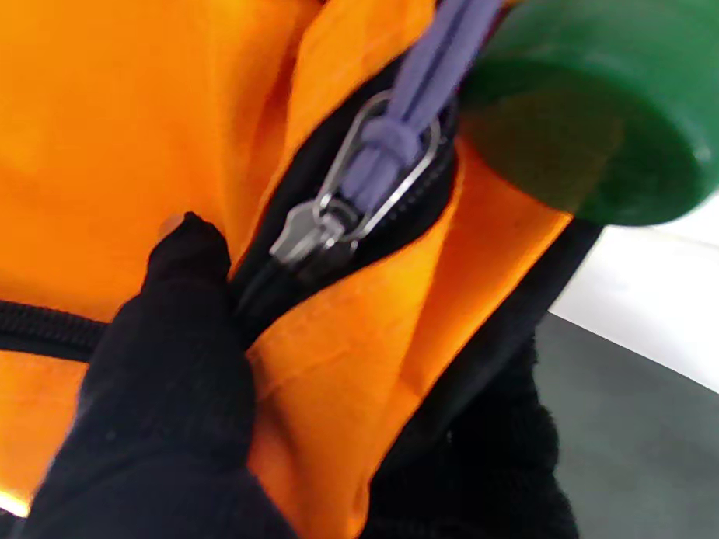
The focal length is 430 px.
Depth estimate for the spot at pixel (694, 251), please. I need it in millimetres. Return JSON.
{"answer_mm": 523}
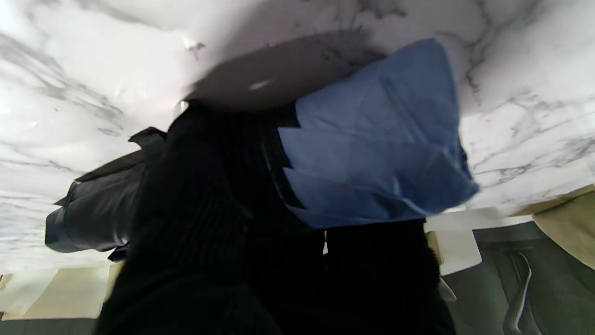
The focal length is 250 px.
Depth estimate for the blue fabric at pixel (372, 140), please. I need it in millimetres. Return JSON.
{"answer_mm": 79}
